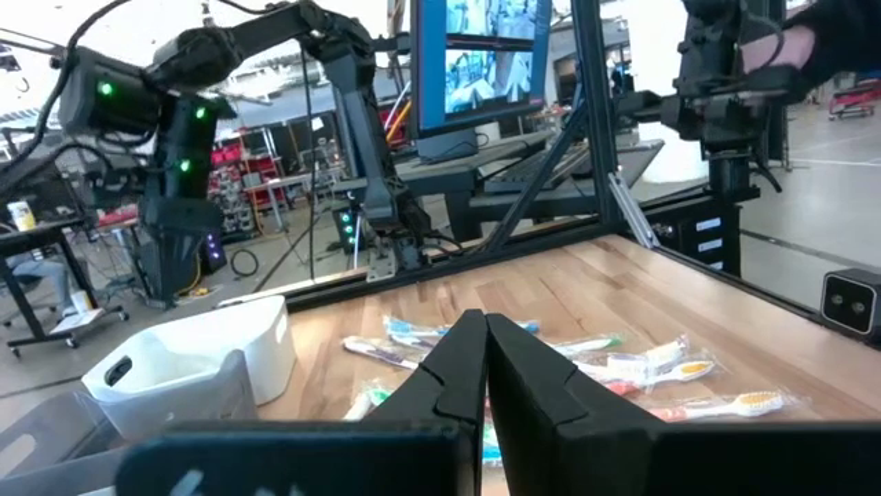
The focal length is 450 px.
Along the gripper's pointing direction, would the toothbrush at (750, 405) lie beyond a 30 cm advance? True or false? False
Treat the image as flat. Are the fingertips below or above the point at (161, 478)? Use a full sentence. In the image, the fingertips are above the point at (161, 478).
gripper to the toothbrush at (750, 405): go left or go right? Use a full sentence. In this image, the toothbrush at (750, 405) sits on the gripper's right.
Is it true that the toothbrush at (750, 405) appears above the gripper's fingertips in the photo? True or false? False.
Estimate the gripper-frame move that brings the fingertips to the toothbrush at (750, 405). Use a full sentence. It's 21.0 cm right, 15.7 cm down and 16.4 cm forward in the gripper's frame.
